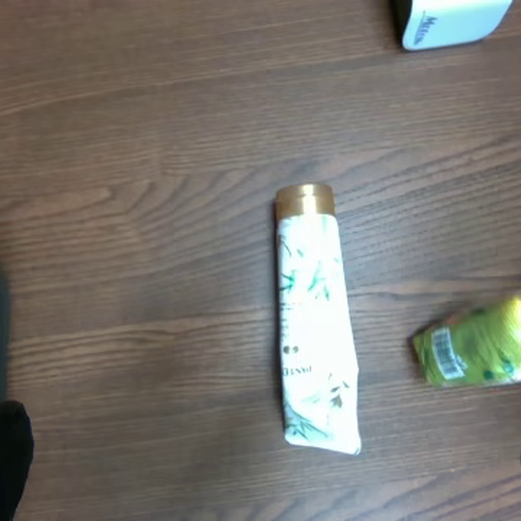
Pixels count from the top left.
I need to know whether the white plastic tube at (316, 333) is less than 10 centimeters from the hand's fingertips.
1: Yes 2: No
Answer: 2
